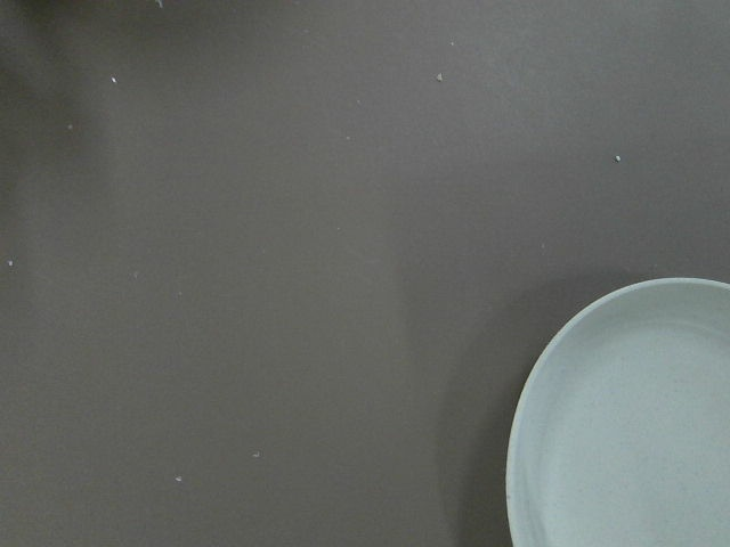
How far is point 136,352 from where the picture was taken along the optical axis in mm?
256

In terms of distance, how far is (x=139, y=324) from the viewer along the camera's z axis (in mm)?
259

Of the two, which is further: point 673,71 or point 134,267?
point 673,71

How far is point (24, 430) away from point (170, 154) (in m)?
0.151

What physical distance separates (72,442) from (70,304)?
0.065 meters

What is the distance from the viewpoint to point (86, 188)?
0.272m

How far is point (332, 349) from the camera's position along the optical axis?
26.6 centimetres

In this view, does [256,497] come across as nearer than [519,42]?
Yes

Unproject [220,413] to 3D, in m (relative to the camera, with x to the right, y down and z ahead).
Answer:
(-0.069, 0.065, 0.254)

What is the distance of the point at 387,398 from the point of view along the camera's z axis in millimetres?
263

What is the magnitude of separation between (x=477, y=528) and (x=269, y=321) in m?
0.142

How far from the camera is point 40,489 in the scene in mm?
238

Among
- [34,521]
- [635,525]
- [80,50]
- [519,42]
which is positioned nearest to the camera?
[34,521]

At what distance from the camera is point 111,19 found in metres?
0.296

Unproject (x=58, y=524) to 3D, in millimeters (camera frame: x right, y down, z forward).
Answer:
(-137, 111, 235)

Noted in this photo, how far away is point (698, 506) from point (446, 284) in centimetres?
16.8

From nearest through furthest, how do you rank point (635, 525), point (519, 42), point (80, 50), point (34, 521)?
point (34, 521), point (635, 525), point (80, 50), point (519, 42)

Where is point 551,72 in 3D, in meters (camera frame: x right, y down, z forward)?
(0.111, -0.122, 0.317)

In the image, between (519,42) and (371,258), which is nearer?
(371,258)

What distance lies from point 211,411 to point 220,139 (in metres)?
0.142

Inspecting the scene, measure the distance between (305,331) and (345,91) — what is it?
137mm

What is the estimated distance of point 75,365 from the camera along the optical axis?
252 mm

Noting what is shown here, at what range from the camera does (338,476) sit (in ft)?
0.828
